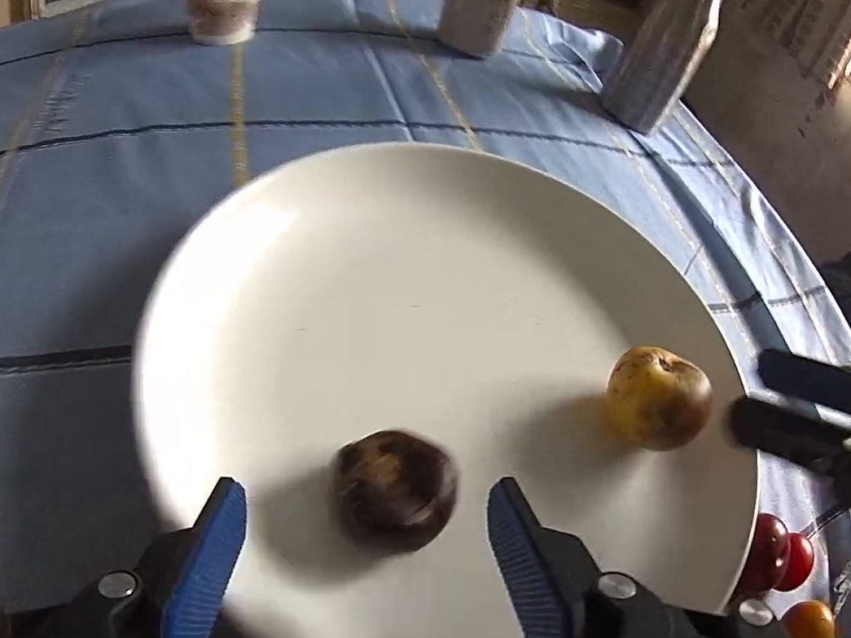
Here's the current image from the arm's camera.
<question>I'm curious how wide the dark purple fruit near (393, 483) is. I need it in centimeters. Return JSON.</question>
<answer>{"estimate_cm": 3.9}</answer>
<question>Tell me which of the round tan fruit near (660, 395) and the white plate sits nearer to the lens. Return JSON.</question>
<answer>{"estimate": "round tan fruit"}</answer>
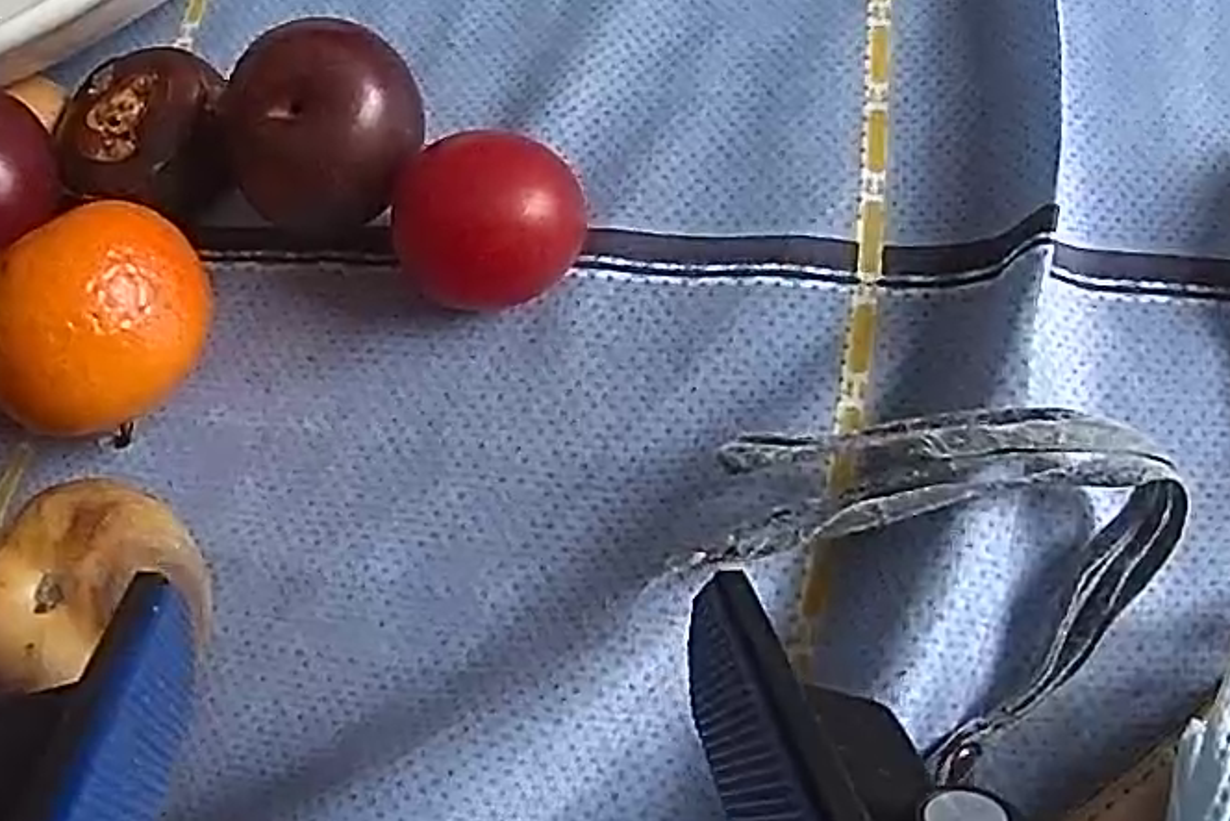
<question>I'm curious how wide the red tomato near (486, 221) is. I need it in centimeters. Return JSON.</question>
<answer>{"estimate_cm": 3.3}</answer>
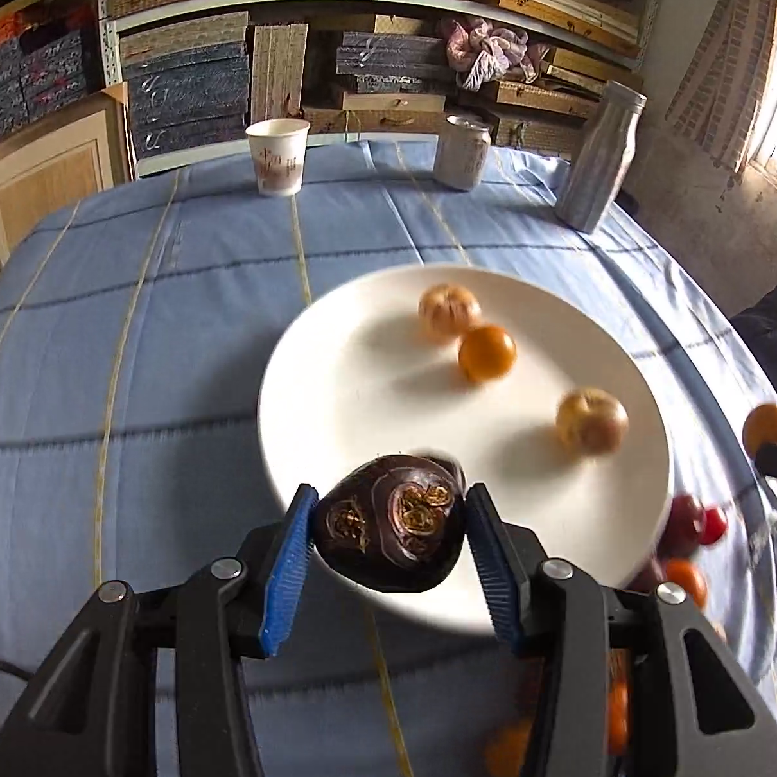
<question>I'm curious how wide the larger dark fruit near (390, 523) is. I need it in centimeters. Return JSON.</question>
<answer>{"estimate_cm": 4.3}</answer>
